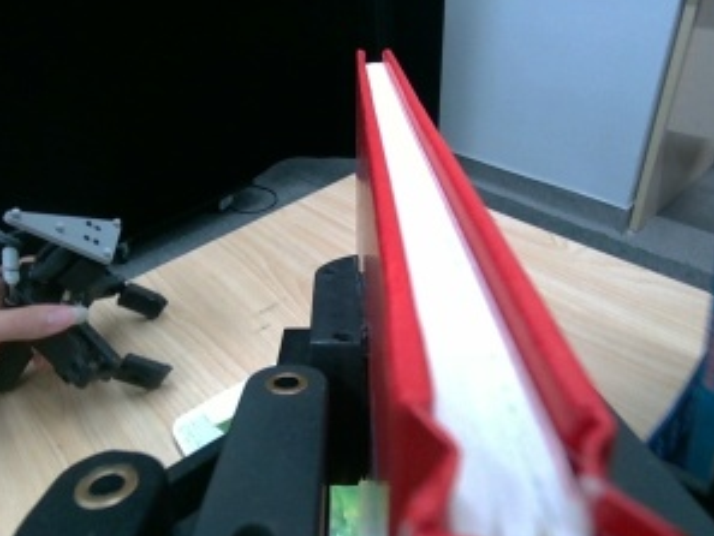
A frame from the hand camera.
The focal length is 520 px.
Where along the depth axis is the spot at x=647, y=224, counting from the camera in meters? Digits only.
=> 1.61
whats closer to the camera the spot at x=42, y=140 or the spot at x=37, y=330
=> spot at x=37, y=330
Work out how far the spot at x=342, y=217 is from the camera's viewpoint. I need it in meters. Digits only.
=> 0.61
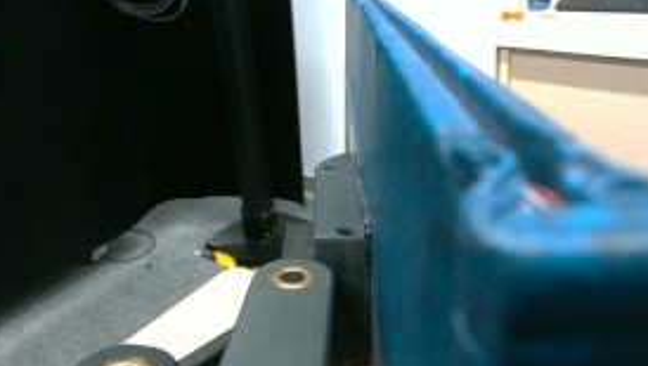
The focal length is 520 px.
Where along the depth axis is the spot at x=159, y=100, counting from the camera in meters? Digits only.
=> 1.64
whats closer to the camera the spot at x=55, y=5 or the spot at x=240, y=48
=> spot at x=55, y=5
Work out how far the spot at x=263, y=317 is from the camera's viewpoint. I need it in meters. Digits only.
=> 0.07
